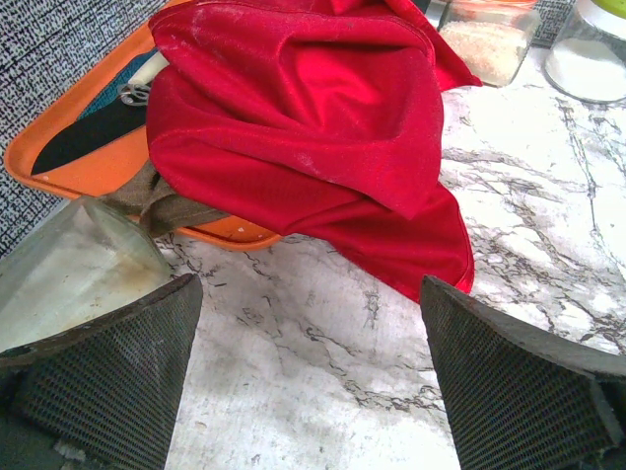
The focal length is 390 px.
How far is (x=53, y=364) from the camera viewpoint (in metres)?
0.068

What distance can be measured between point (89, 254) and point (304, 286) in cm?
13.1

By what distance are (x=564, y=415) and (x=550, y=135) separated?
328 mm

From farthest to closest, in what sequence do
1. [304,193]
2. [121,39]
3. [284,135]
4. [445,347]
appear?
[121,39], [304,193], [284,135], [445,347]

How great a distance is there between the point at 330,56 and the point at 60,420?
0.244m

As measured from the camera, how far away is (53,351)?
7.6 centimetres

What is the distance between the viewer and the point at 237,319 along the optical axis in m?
0.224

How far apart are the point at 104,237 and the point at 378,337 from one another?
165 mm

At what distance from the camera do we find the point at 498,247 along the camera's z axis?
10.21 inches

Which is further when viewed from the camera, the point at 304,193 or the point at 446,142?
the point at 446,142

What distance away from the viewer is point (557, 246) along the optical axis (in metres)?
0.262

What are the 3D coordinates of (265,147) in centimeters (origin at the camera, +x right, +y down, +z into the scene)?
(-2.3, -4.3, 19.1)

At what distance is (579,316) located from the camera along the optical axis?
0.233 meters

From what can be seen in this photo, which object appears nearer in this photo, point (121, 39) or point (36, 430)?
point (36, 430)

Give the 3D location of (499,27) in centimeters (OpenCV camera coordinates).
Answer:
(15.9, -17.7, 32.7)

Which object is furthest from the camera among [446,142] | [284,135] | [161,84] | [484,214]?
[446,142]

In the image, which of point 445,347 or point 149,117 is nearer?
point 445,347

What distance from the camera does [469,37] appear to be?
1.103 feet

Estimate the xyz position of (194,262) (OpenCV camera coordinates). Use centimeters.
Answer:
(-7.5, 1.7, 24.4)

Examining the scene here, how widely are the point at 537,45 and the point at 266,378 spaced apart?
1.389 ft

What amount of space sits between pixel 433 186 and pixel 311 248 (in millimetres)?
86

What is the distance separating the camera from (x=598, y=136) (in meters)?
0.327

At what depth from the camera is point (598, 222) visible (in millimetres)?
275
